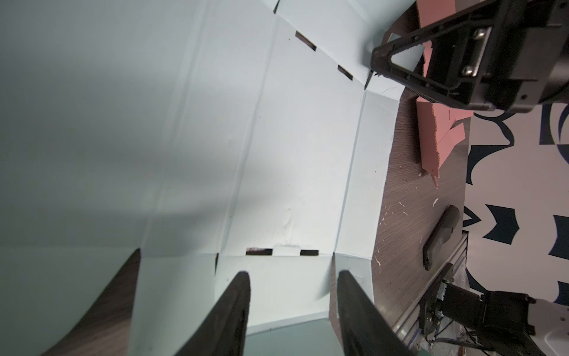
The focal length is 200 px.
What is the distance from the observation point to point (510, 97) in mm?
136

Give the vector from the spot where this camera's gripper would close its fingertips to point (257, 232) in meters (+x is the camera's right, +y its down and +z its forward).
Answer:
(-0.022, -0.012, 0.039)

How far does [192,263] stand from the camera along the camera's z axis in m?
0.107

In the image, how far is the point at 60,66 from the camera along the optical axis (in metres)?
0.075

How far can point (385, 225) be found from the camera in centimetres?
26.1

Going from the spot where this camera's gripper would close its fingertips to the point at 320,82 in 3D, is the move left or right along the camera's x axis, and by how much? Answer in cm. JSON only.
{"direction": "right", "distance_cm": 2.4}

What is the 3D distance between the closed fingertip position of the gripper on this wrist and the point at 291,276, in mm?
59

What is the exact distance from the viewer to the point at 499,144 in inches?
22.17

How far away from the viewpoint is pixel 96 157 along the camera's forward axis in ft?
0.270

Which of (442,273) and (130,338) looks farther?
(442,273)

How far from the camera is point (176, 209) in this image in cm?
10.2

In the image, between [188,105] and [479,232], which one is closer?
[188,105]

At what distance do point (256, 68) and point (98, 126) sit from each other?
84mm

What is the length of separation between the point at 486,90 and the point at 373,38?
101 mm

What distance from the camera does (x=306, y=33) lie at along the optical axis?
5.83 inches

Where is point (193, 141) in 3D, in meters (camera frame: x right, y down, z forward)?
(-0.052, -0.014, 0.105)

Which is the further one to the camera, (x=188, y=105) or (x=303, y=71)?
(x=303, y=71)

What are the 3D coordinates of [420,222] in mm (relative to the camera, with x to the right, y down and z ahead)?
(226, 86, 349)

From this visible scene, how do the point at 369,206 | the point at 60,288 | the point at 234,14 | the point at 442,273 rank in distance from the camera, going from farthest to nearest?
the point at 442,273 > the point at 369,206 > the point at 234,14 > the point at 60,288

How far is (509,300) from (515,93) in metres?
0.397

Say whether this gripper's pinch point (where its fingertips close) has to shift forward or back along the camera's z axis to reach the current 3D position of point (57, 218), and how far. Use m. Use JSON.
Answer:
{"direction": "back", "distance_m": 0.017}

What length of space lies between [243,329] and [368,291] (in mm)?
148

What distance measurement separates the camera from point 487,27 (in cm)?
13.2

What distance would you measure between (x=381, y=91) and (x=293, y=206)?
14.5cm

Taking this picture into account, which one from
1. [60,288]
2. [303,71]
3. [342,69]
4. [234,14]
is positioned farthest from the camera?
[342,69]

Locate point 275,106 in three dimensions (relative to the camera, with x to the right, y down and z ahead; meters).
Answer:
(-0.011, -0.041, 0.136)

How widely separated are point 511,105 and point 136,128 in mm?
226
